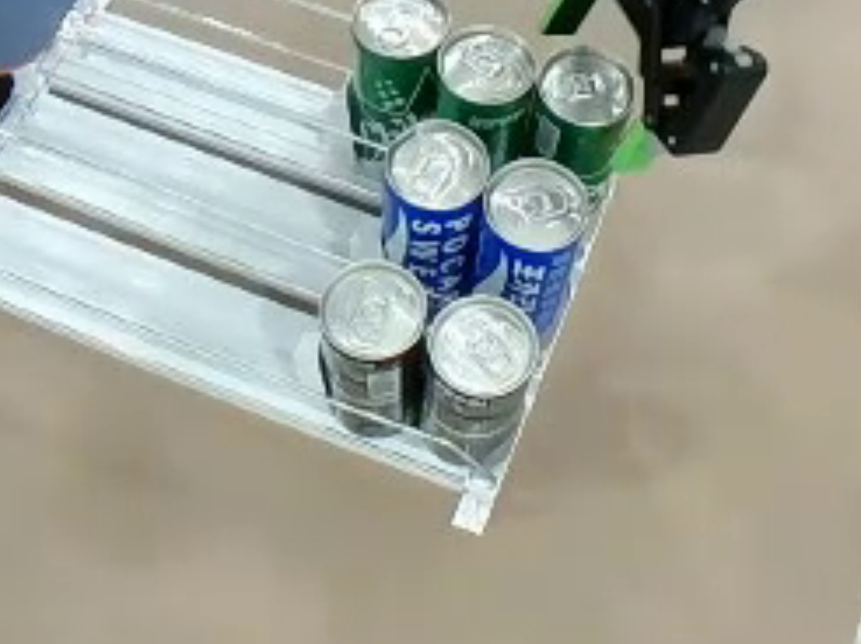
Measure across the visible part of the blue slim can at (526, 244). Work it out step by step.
Physical size ≈ 4.7 cm
Edges: (481, 232), (576, 259)
Size in the image = √((576 − 481)² + (259 − 232)²) = 99 px
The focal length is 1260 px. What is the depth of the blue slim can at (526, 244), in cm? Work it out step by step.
Depth = focal length × physical size / size in the image = 1260 × 4.7 / 99 = 59.8 cm
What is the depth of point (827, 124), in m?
0.821
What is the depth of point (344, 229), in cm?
74.1
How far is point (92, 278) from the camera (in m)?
0.713
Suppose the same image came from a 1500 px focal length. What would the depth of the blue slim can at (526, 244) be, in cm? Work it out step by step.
Depth = focal length × physical size / size in the image = 1500 × 4.7 / 99 = 71.2 cm
